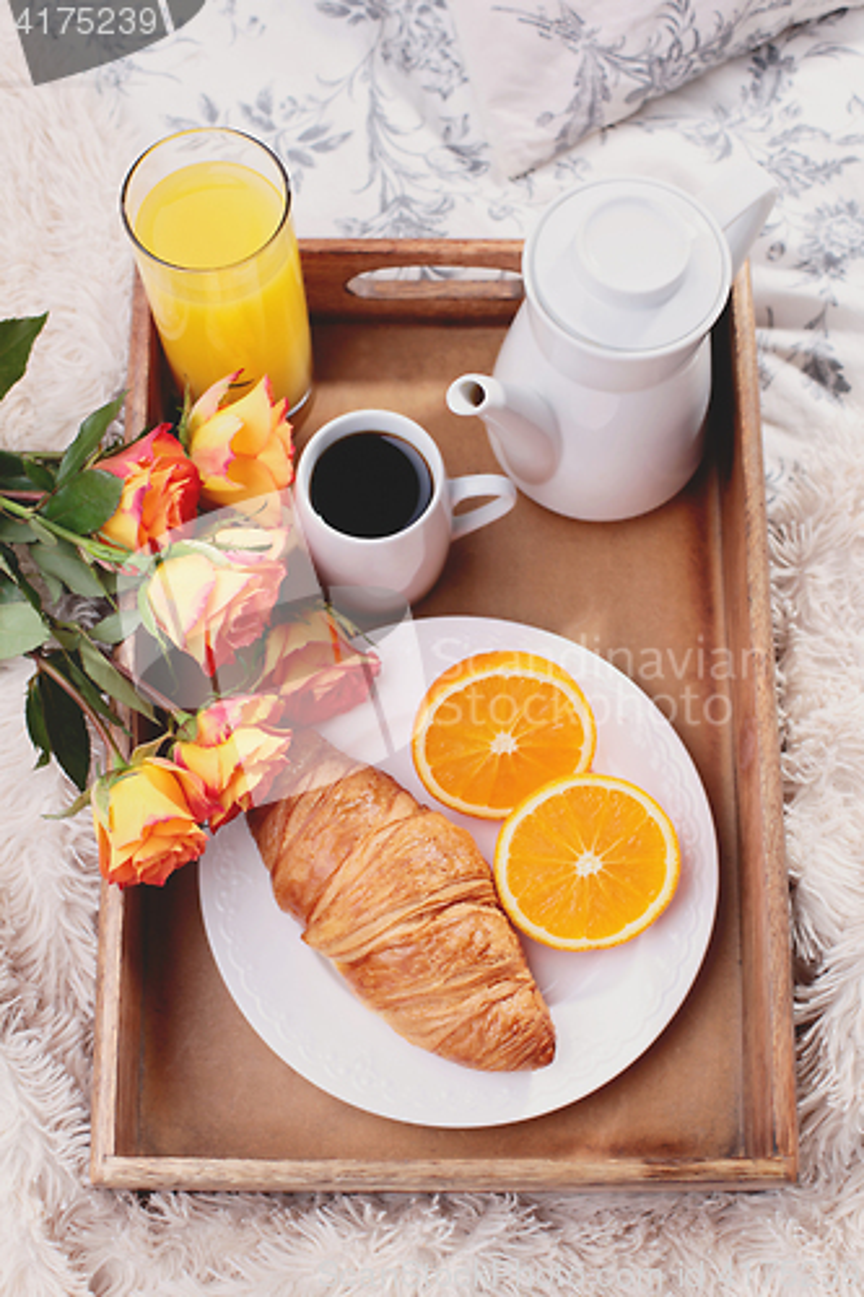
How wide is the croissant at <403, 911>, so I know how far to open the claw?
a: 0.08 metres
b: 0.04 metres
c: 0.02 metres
a

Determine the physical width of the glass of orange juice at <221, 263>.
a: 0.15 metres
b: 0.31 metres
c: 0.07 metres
c

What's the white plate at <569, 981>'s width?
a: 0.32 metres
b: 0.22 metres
b

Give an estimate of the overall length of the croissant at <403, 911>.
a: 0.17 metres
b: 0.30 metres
a

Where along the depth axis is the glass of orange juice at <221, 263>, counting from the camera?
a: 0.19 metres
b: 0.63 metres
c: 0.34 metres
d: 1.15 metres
b

